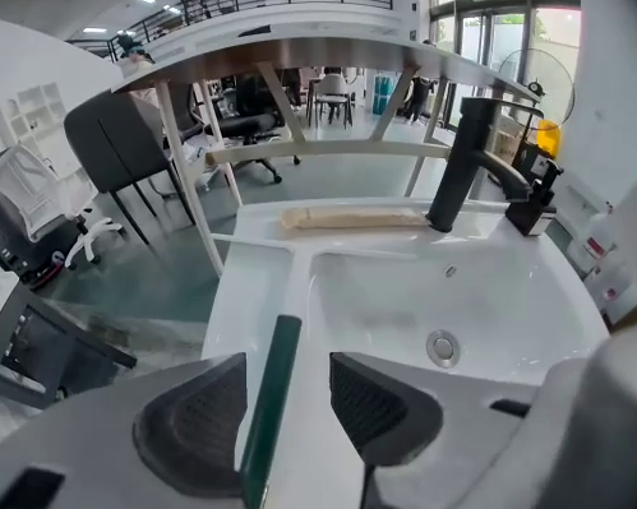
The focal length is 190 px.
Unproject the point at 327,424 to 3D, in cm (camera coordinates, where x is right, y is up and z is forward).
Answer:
(1.1, -13.0, 12.0)

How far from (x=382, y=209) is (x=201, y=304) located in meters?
0.726

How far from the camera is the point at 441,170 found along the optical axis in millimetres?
1766

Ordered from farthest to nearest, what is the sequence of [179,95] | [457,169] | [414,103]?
[414,103] → [179,95] → [457,169]

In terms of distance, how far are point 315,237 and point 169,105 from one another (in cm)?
55.5

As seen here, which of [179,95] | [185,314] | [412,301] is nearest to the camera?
[412,301]

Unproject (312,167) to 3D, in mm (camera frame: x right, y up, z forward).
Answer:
(-40, 723, 1537)

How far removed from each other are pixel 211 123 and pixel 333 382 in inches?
37.56

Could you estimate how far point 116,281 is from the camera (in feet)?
2.290

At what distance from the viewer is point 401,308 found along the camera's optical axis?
0.822 feet

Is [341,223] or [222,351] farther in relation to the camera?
[341,223]

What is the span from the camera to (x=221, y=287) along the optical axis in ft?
0.617

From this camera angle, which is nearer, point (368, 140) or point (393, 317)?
point (393, 317)

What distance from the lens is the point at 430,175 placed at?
5.427ft

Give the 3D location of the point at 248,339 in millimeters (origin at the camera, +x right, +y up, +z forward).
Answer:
(-62, -78, 156)

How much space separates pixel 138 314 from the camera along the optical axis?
1.965 ft

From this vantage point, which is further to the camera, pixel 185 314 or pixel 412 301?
pixel 185 314

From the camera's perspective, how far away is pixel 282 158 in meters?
1.696

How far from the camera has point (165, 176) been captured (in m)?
1.518

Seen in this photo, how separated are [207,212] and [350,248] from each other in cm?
117.1

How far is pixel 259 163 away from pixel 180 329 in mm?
1531

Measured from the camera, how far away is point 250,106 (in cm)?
129.6

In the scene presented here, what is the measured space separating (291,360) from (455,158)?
27.6cm
